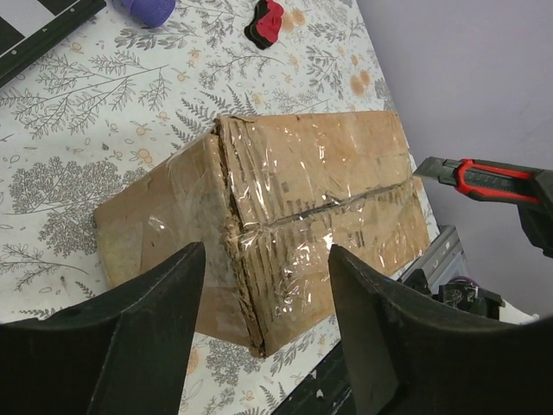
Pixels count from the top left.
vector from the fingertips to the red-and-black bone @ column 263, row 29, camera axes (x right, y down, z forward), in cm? (-0.7, -26.7, 31.5)
